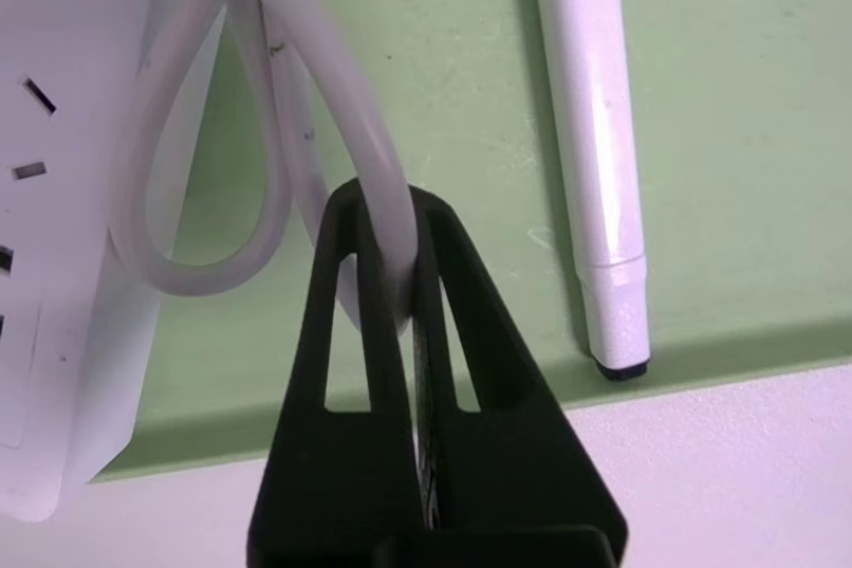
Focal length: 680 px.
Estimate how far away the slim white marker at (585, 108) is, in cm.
14.8
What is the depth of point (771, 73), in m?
0.17
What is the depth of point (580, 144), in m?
0.16
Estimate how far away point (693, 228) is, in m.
0.18
